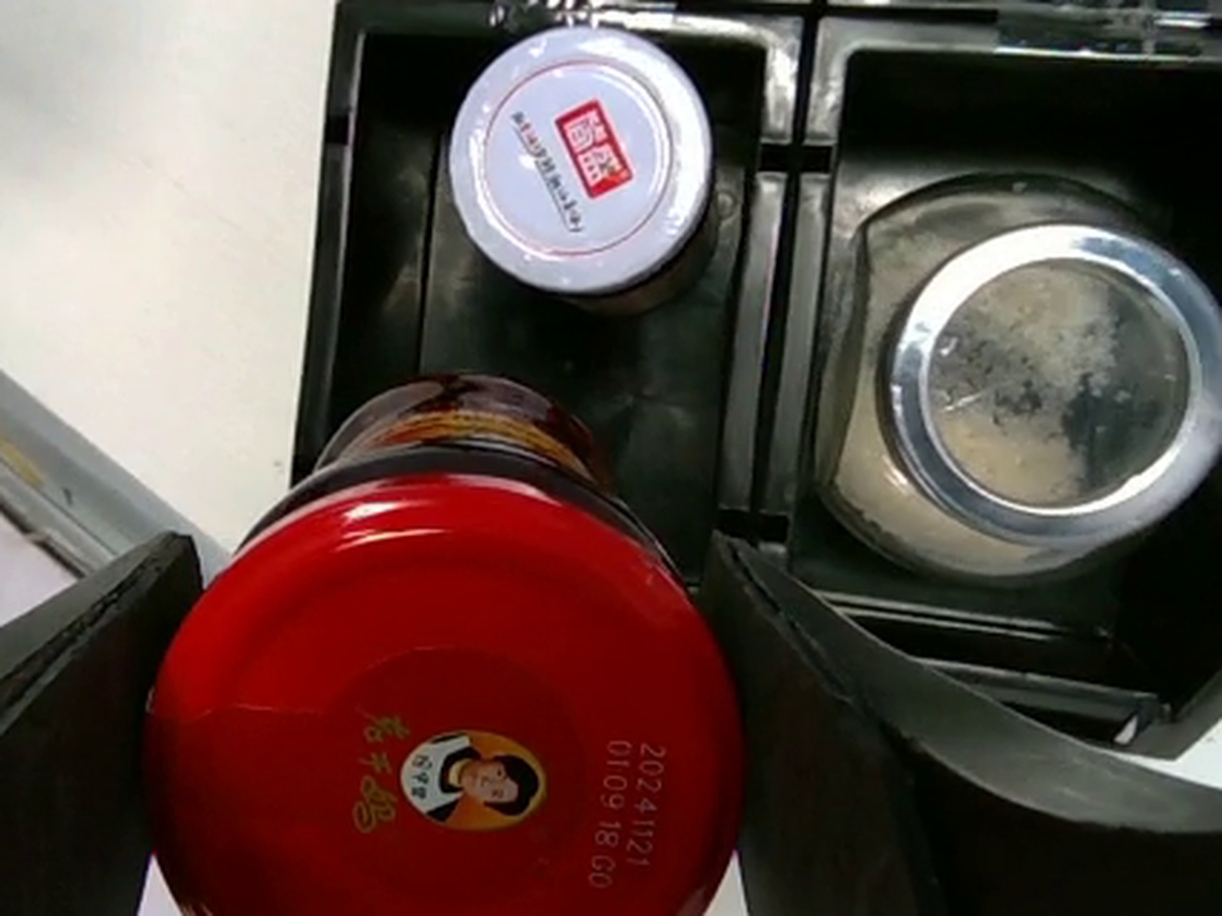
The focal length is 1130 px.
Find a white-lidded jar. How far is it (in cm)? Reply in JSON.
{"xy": [579, 161], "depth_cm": 25.9}
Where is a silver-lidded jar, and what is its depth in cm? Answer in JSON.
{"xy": [1060, 379], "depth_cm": 23.6}
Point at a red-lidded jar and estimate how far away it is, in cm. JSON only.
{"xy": [447, 797], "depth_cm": 11.3}
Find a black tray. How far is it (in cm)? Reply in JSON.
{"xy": [788, 281], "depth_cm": 27.4}
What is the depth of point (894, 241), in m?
0.278
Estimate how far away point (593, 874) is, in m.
0.113
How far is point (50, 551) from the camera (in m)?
0.402
